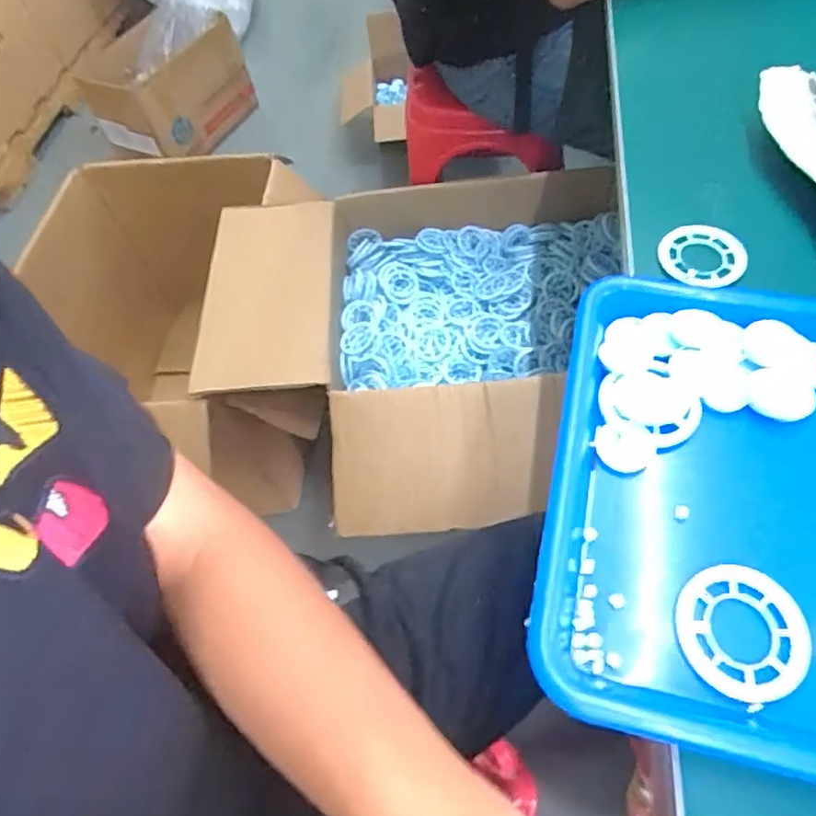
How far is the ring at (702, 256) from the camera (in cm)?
44.2
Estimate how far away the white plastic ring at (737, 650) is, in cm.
29.6
